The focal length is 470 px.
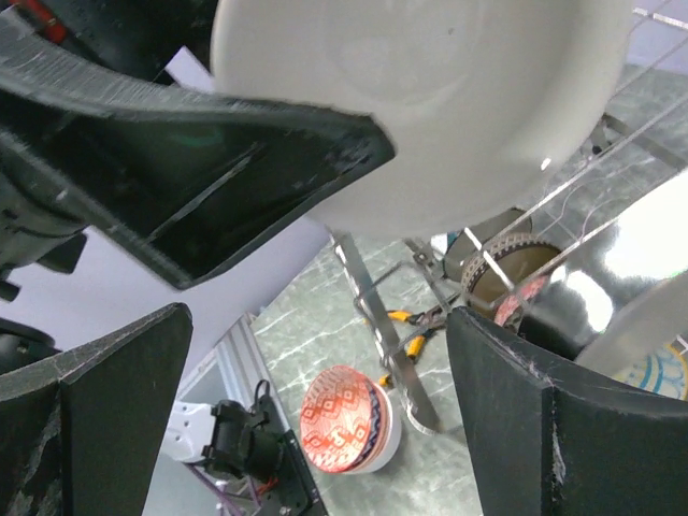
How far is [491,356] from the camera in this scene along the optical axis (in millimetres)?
107

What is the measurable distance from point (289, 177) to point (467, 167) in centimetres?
6.9

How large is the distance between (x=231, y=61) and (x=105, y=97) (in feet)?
0.112

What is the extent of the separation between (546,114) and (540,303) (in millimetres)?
75

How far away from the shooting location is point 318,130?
12.8 cm

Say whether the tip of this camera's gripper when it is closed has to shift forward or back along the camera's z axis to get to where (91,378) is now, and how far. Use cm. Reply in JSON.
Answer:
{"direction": "back", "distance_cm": 5.9}

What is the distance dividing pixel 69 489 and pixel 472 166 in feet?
0.491

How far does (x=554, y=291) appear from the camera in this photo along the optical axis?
11.2 centimetres

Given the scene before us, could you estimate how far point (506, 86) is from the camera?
16.1cm

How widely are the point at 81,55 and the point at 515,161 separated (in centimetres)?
15.3

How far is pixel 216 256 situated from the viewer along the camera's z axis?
0.156 m

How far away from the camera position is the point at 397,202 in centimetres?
16.8

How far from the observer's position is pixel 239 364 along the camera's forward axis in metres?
0.834

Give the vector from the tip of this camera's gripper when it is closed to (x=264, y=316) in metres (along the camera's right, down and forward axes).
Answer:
(-0.139, 0.090, 0.716)

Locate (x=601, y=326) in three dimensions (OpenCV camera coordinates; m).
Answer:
(0.056, 0.015, 0.103)

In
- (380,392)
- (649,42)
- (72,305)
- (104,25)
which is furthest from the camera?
(72,305)

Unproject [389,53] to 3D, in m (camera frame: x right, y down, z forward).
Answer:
(0.016, -0.071, 0.161)

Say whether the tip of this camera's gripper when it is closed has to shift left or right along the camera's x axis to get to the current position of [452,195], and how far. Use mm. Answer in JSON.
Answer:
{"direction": "right", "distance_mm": 47}

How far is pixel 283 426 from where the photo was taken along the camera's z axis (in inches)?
27.45

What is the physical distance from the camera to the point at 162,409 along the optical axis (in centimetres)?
12.6

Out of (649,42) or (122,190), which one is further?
(649,42)

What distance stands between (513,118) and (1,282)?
255mm

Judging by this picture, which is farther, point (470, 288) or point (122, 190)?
point (470, 288)

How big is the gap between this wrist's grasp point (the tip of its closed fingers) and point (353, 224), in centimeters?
3.6

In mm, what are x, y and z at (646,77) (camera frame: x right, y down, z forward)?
(399, -238, 615)

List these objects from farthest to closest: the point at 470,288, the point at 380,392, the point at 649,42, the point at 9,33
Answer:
1. the point at 649,42
2. the point at 380,392
3. the point at 470,288
4. the point at 9,33

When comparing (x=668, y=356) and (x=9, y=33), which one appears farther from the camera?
(x=668, y=356)
